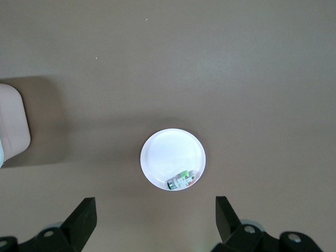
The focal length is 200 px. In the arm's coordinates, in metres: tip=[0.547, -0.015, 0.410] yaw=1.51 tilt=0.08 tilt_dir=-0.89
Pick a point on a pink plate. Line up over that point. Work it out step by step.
Pink plate: at (173, 158)
Going straight down, the gripper lands at: (172, 122)
Offset right in the picture: about 0.001 m
Offset up in the picture: about -0.104 m
Picture right, in the arm's axes = (cos(yaw), sin(yaw)) = (cos(1.51), sin(1.51)) = (0.061, 0.998)
Picture up, in the arm's axes = (-sin(yaw), cos(yaw)) = (-0.998, 0.061)
Move = offset right * picture right + offset up * picture up = 0.001 * (0.061, 0.998) + (-0.104) * (-0.998, 0.061) = (0.104, -0.005) m
Goal = tip + move = (0.547, -0.015) + (0.104, -0.005) = (0.651, -0.020) m
Distance to move = sqrt(0.104^2 + (-0.005)^2) = 0.104 m
Already lined up (within 0.02 m)? 0.104 >= 0.02, so no
